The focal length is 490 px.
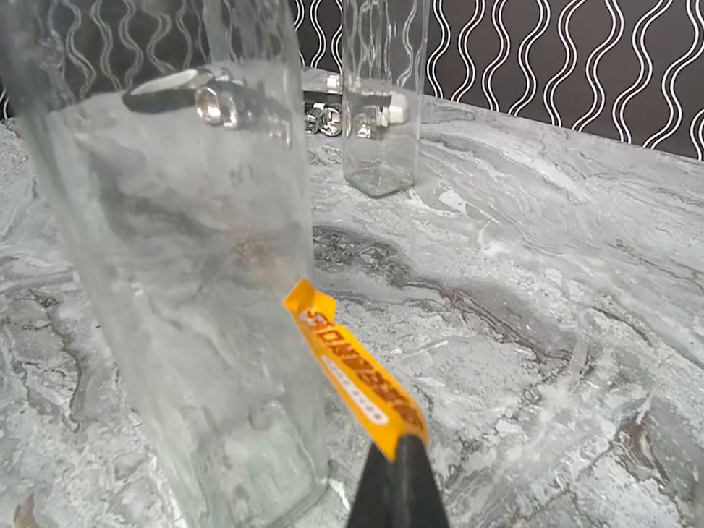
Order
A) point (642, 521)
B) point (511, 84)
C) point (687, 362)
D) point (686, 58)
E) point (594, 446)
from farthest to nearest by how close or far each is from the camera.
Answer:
point (511, 84) → point (686, 58) → point (687, 362) → point (594, 446) → point (642, 521)

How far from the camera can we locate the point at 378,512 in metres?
0.080

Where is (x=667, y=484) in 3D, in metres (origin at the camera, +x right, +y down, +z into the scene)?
(0.142, 0.091, 0.219)

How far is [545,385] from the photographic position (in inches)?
10.28

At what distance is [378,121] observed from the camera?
1.259 feet

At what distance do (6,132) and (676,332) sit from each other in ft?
1.980

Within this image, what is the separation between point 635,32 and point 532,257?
327 mm

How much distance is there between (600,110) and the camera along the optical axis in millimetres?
541

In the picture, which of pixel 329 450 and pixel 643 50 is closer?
pixel 329 450

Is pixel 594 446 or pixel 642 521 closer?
pixel 642 521

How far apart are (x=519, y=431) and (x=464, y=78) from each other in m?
0.493

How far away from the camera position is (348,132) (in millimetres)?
404

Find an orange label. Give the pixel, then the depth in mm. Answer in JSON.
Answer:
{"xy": [357, 369], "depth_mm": 116}

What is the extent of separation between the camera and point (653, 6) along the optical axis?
46.3cm

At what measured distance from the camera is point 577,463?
0.749 feet

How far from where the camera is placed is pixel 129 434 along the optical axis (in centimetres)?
24.7

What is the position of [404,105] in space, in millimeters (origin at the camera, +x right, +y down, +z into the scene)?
(43, -120, 377)

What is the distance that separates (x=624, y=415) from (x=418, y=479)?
209mm
